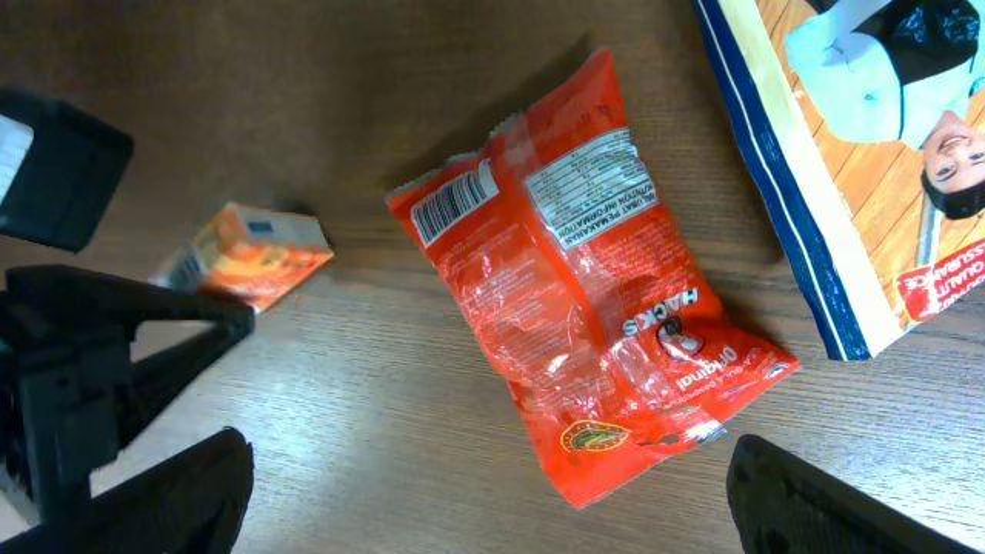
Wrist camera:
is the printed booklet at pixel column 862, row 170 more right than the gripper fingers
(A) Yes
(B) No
(A) Yes
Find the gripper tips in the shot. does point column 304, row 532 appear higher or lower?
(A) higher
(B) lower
(B) lower
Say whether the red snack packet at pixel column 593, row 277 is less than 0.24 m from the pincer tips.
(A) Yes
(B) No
(A) Yes
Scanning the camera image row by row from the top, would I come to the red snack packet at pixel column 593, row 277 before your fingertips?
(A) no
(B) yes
(B) yes
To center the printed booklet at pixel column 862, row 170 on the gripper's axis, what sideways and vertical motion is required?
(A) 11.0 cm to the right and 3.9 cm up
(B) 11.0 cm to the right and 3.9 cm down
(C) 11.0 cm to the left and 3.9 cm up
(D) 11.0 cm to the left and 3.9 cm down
(A) 11.0 cm to the right and 3.9 cm up
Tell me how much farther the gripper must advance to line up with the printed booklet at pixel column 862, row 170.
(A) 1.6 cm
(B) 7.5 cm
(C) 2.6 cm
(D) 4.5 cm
(B) 7.5 cm
